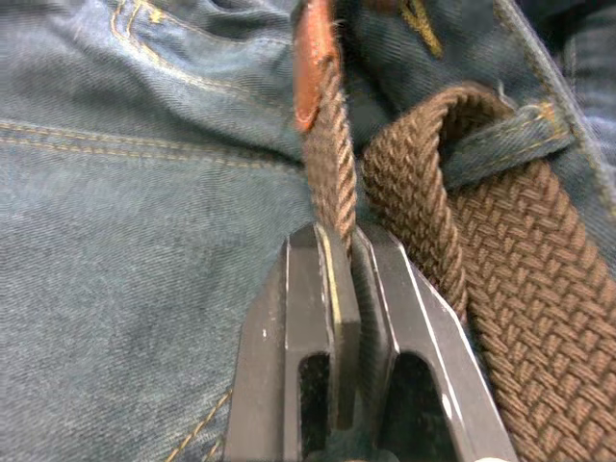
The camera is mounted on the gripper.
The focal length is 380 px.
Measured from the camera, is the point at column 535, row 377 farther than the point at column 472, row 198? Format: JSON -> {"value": false}
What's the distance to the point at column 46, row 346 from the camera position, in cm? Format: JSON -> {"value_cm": 9.1}
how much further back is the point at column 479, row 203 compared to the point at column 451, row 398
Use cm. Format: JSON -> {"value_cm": 5.1}
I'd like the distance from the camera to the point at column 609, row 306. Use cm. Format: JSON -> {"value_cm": 8.1}
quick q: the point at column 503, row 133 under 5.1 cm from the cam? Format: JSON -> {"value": false}
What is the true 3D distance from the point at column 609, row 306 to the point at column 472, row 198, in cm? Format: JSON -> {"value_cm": 4.1}
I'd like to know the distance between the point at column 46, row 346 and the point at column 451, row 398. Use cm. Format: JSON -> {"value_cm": 9.3}
